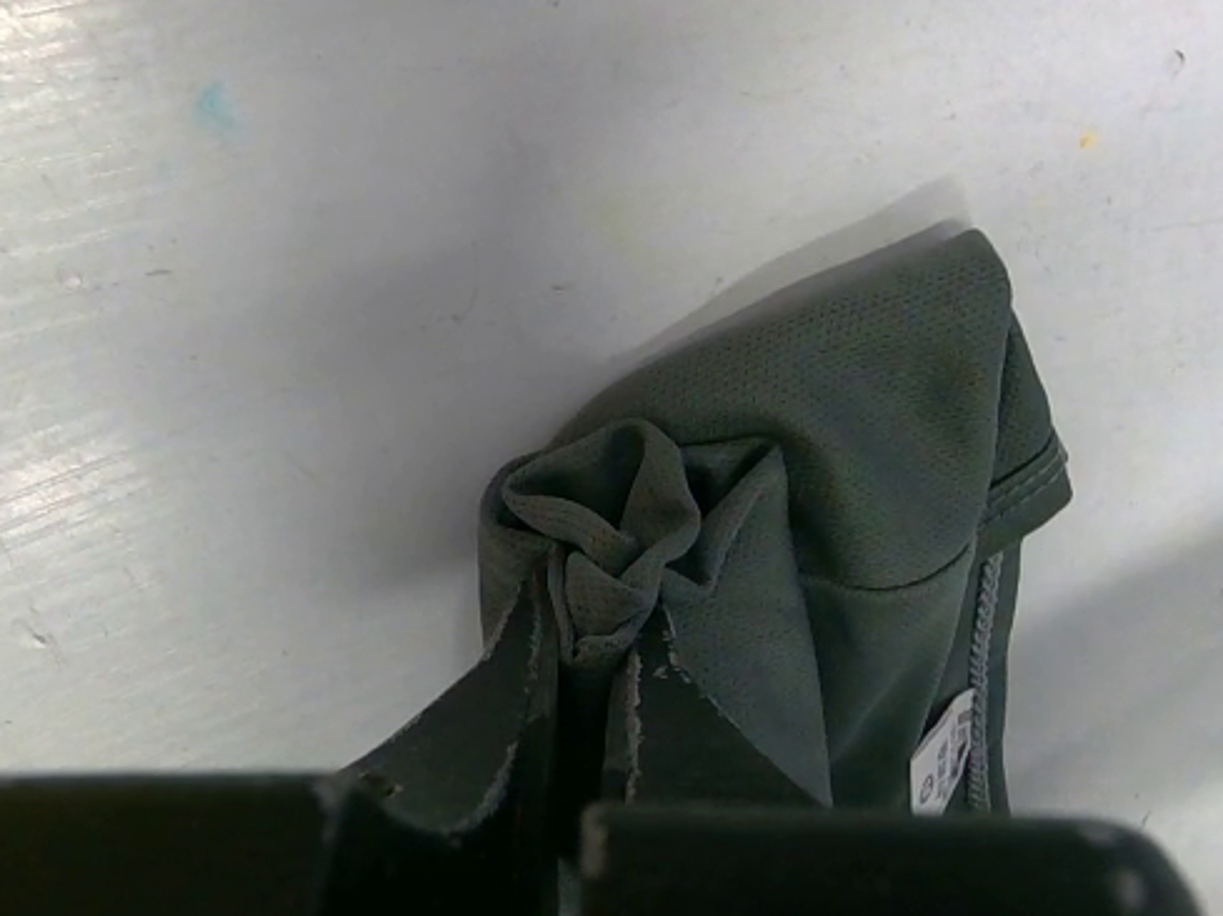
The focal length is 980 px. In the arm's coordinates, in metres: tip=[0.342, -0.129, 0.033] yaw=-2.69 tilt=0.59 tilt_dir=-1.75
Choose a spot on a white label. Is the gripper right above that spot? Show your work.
White label: at (939, 762)
Going straight down, the gripper lands at: (557, 541)
Gap right in the image ~ 0.088 m
Gap up in the image ~ -0.070 m
Image right, in the arm's axes = (cos(yaw), sin(yaw)) = (cos(-2.69), sin(-2.69)) = (-0.900, -0.436)
Image up, in the arm's axes = (-sin(yaw), cos(yaw)) = (0.436, -0.900)
Move = gap right * image right + gap up * image up = 0.088 * (-0.900, -0.436) + (-0.070) * (0.436, -0.900) = (-0.110, 0.025) m
Goal = tip + move = (0.342, -0.129) + (-0.110, 0.025) = (0.232, -0.104) m
Distance to move = sqrt((-0.110)**2 + 0.025**2) = 0.113 m
Lined up (within 0.02 m)? 0.113 >= 0.02, so no
